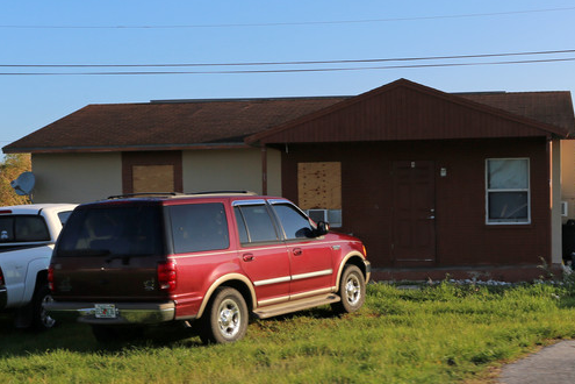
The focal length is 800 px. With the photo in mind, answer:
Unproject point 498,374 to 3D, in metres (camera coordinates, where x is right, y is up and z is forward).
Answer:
(1.97, -1.69, 7.50)

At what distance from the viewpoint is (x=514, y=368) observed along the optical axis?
7.75 metres

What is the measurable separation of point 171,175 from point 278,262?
382 inches

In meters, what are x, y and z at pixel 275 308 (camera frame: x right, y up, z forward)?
(-0.15, -1.51, 10.45)

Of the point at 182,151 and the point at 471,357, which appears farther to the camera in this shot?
the point at 182,151

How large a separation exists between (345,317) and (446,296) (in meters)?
2.53

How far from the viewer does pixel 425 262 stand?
17.6 metres

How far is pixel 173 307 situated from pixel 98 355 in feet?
3.61

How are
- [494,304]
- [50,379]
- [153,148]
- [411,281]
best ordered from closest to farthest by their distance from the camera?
[50,379] < [494,304] < [411,281] < [153,148]

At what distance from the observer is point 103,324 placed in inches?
366

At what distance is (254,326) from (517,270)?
23.7ft

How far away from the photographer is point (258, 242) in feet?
33.9

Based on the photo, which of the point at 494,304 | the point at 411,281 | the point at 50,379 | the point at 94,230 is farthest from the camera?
the point at 411,281

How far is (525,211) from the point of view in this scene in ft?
56.4

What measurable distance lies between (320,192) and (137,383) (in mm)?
11199

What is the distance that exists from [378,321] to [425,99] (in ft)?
21.8

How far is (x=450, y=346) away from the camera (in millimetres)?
8629

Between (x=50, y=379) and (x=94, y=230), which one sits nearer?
(x=50, y=379)

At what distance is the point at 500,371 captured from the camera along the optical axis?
25.0ft

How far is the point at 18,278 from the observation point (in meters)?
10.8

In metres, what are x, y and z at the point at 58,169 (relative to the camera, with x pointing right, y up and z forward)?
(-5.75, 0.57, 20.31)

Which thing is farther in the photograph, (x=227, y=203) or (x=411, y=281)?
(x=411, y=281)

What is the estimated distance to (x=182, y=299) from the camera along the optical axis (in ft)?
29.8
